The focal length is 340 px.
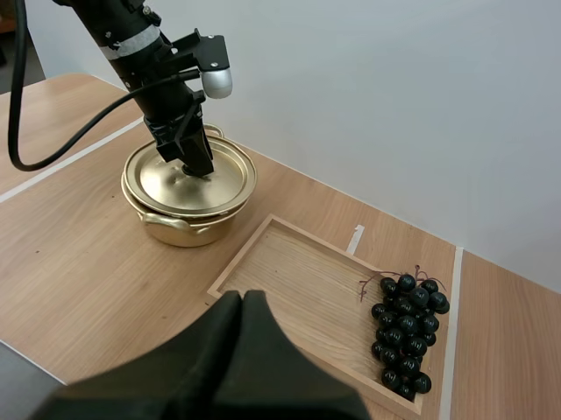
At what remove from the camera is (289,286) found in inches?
17.24

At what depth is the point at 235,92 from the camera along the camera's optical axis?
0.58 m

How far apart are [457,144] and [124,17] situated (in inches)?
16.72

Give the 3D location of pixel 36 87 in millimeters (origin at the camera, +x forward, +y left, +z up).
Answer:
(642, 474, 242)

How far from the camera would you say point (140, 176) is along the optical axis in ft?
1.43

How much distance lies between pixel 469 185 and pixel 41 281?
1.886 feet

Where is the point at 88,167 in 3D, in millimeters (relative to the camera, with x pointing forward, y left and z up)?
(523, 303, 71)

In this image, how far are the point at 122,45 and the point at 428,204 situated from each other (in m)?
0.47

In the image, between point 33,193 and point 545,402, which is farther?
point 33,193

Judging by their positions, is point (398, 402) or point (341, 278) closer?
point (398, 402)

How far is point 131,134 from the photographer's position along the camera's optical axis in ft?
1.97

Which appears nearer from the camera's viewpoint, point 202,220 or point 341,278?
point 202,220

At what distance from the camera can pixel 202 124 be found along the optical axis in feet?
1.25

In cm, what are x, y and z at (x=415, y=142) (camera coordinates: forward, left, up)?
(49.6, -19.1, 10.4)

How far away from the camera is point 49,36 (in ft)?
2.27

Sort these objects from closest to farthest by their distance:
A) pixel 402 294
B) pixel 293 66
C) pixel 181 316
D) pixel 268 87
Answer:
pixel 181 316 → pixel 402 294 → pixel 293 66 → pixel 268 87

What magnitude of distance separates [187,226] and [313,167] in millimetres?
288

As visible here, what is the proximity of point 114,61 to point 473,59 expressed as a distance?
394mm

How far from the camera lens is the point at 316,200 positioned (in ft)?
1.90

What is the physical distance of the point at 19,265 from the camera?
1.286 feet

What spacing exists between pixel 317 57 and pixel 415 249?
13.02 inches

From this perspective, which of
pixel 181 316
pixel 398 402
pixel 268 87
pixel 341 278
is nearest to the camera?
pixel 398 402

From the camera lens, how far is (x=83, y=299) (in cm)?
37.9
